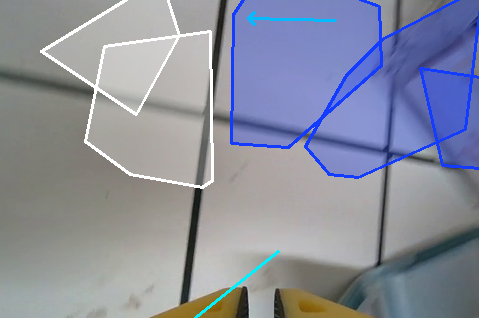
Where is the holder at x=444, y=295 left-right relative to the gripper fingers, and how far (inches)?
4.0 right
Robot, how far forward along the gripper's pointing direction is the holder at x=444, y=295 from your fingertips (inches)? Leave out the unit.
3.3
